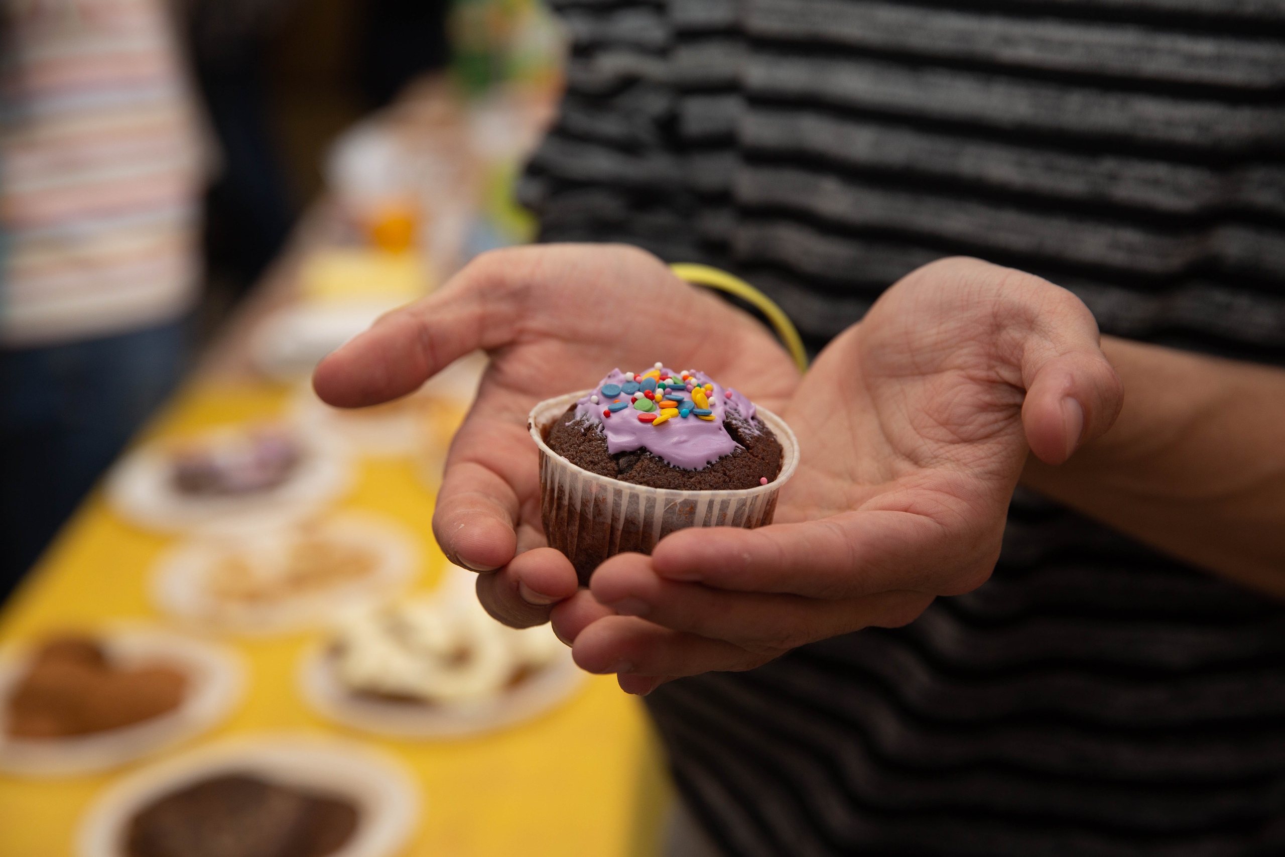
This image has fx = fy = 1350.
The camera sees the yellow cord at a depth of 39.3 cm.
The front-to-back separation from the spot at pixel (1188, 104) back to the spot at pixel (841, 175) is 5.7 cm.
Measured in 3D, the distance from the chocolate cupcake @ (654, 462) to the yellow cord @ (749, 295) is 6.3 cm.
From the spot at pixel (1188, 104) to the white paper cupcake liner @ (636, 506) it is 18.6 cm.
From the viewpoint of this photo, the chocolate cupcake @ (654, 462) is 36.3 cm away.
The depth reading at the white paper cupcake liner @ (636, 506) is 34.8 cm.
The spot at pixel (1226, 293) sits 37.9 cm from the camera.
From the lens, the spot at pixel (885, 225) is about 41.7 cm away.
